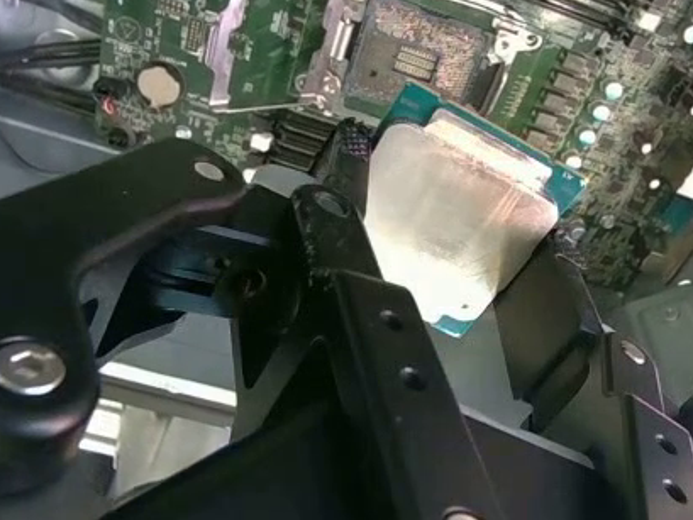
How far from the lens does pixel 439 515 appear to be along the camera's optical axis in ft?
0.205

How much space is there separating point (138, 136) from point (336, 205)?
265 mm

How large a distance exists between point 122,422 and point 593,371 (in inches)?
16.49

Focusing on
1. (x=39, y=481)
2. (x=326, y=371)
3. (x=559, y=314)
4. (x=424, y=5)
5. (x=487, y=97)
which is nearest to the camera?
(x=39, y=481)

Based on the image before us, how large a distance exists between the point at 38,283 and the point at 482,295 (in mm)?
99

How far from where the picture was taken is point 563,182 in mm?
146

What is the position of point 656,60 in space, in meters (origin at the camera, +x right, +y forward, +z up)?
(0.145, 0.301, 0.093)

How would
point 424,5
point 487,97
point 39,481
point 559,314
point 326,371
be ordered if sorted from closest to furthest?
point 39,481, point 326,371, point 559,314, point 424,5, point 487,97

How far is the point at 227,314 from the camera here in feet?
0.364

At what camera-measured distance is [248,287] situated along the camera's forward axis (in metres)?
0.109

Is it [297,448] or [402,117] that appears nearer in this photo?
[297,448]

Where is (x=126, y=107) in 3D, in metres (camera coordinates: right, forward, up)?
(-0.109, 0.342, 0.076)

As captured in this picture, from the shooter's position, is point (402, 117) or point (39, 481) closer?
point (39, 481)

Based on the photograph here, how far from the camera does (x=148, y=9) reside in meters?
0.313

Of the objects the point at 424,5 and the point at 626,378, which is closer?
the point at 626,378

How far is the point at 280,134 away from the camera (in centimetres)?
33.8

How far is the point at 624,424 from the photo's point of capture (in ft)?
0.302

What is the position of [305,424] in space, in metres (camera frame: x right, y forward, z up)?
(-0.004, 0.077, -0.018)

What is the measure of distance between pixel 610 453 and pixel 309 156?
274mm

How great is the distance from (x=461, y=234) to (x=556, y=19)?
0.197 meters

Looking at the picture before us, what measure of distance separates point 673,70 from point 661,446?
267mm

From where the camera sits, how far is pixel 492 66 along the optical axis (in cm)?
30.9

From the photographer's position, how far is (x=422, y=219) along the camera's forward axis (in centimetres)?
14.2
